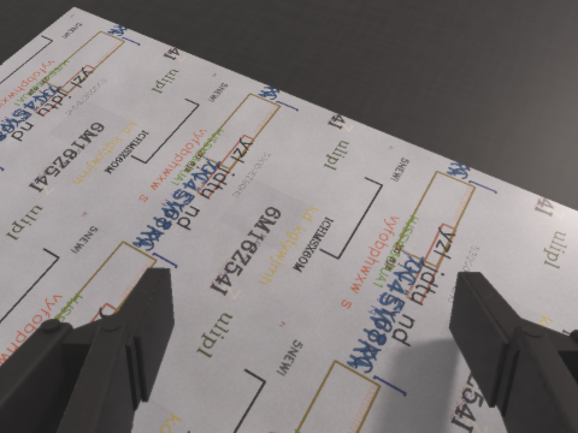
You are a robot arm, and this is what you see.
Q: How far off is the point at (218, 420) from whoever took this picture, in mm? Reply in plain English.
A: The range from the camera to the point at (218, 420) is 156 millimetres.
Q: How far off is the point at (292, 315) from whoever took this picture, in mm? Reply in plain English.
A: The range from the camera to the point at (292, 315) is 174 millimetres.
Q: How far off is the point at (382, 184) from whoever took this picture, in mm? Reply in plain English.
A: The range from the camera to the point at (382, 184) is 204 millimetres.
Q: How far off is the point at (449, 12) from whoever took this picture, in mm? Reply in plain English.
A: The range from the camera to the point at (449, 12) is 261 millimetres.
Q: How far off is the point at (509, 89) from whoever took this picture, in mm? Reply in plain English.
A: The range from the camera to the point at (509, 89) is 232 millimetres.
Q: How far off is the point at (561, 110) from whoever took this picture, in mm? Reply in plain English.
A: The range from the camera to the point at (561, 110) is 225 millimetres.
